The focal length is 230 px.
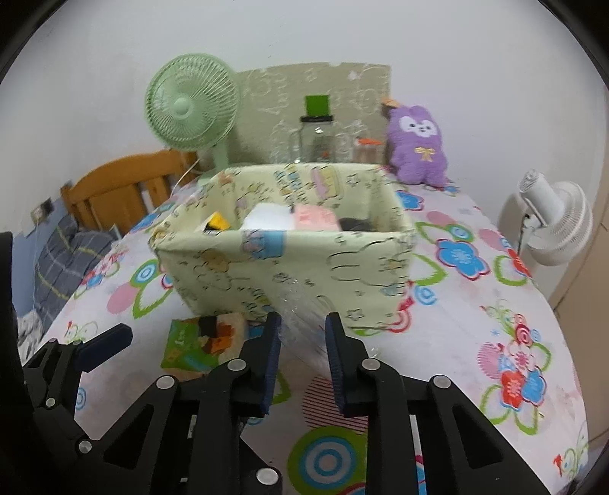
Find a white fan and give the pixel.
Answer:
[547, 224]

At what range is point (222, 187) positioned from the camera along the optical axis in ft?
0.856

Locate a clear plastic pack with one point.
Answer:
[305, 316]

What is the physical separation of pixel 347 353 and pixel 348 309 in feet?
0.297

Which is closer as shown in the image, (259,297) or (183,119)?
(259,297)

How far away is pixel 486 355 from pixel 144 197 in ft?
3.330

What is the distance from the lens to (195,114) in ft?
1.135

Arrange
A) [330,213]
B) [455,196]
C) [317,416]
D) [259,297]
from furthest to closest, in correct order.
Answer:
1. [455,196]
2. [330,213]
3. [259,297]
4. [317,416]

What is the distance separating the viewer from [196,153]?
612 millimetres

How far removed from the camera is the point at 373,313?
175 millimetres

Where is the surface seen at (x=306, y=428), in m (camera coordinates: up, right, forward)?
(-0.116, 0.003, 0.133)

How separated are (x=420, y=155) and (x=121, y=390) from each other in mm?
607

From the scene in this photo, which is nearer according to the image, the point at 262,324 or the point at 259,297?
the point at 259,297

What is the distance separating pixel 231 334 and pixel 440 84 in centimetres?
69.8

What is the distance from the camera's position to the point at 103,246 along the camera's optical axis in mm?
685

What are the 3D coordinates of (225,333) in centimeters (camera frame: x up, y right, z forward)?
(-5.8, -6.2, 17.6)

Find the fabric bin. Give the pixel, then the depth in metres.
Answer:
[289,262], 0.152 metres

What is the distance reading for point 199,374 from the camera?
5.84 inches

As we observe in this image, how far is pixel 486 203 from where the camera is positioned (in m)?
0.569

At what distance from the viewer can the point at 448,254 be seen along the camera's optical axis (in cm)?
26.2
